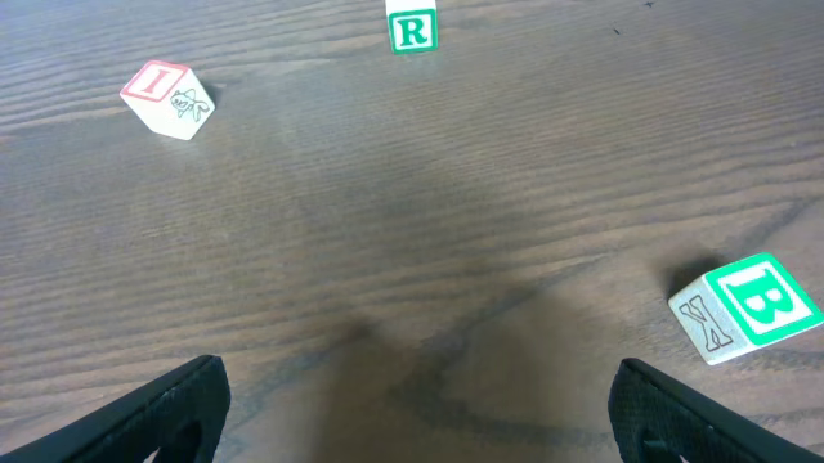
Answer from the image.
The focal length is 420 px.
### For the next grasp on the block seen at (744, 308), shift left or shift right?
right

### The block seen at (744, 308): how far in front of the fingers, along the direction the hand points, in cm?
5.0

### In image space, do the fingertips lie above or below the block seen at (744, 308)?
below

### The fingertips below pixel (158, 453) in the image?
no

